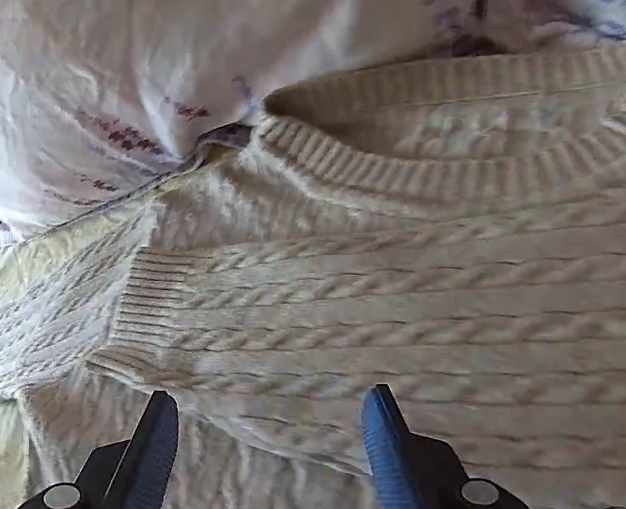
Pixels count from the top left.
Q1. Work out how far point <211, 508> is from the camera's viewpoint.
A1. 162 millimeters from the camera.

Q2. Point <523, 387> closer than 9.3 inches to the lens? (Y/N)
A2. Y.

